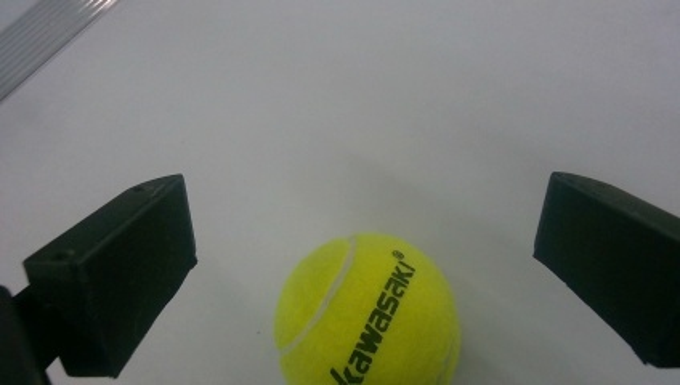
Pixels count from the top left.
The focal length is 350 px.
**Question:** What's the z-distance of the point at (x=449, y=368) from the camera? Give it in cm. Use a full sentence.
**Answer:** Looking through the camera, the point at (x=449, y=368) is about 11.0 cm away.

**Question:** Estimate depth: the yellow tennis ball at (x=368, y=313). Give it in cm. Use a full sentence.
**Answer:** From the lens, the yellow tennis ball at (x=368, y=313) is about 10.0 cm away.

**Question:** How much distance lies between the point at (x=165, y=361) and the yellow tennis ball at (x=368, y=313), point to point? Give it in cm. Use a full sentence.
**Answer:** The actual distance between the point at (x=165, y=361) and the yellow tennis ball at (x=368, y=313) is close to 12.8 cm.

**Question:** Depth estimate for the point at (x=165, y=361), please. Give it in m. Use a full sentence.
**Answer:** The distance from the camera to the point at (x=165, y=361) is 0.172 m.

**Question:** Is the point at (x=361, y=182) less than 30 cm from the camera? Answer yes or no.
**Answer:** Yes

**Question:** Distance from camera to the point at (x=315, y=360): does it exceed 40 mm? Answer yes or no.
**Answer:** Yes

